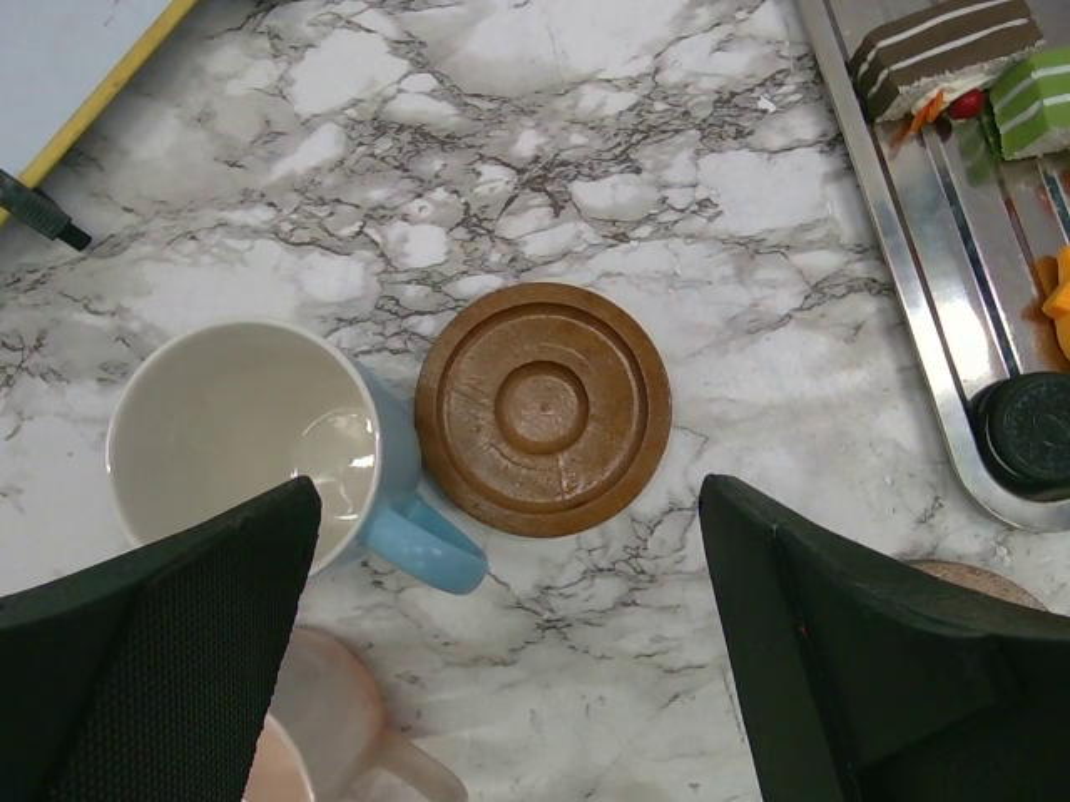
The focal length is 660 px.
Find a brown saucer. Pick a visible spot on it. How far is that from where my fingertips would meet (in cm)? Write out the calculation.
Where the fingertips would meet: pixel (509, 491), depth ≈ 14.9 cm
Brown saucer: pixel (544, 401), depth ≈ 28.4 cm
Ahead = object depth − fingertip depth = 28.4 − 14.9 = 13.5 cm
Right of the fingertips ≈ 0.9 cm
Down from the fingertips ≈ -2.2 cm
Total distance = √(ahead² + right² + down²) = √(13.5² + 0.9² + (-2.2)²) = 13.7 cm
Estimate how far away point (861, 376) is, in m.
0.285
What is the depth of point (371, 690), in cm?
26.7
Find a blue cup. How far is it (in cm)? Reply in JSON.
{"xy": [243, 405], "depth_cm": 24.0}
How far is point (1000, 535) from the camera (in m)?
0.274
